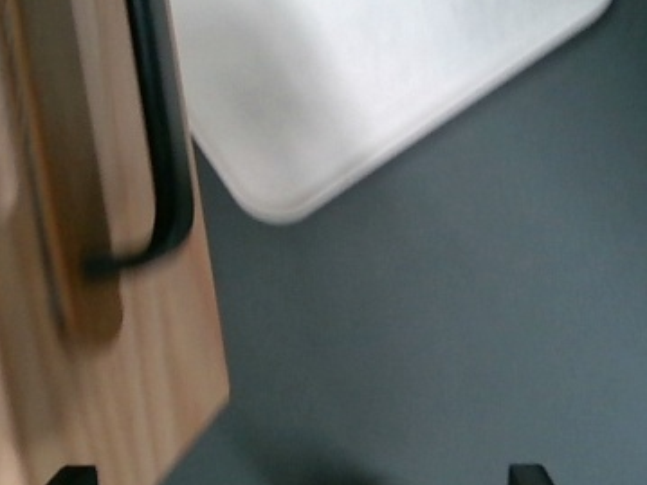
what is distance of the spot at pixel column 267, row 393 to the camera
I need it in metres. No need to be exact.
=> About 0.48 m.
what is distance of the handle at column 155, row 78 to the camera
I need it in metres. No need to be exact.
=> About 0.17 m.
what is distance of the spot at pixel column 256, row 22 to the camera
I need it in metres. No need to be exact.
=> About 0.43 m.
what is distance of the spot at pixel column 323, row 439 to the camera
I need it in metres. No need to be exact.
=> About 0.48 m.
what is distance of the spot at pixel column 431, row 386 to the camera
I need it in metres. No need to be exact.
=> About 0.46 m.
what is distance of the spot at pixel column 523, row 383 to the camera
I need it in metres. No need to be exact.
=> About 0.44 m.
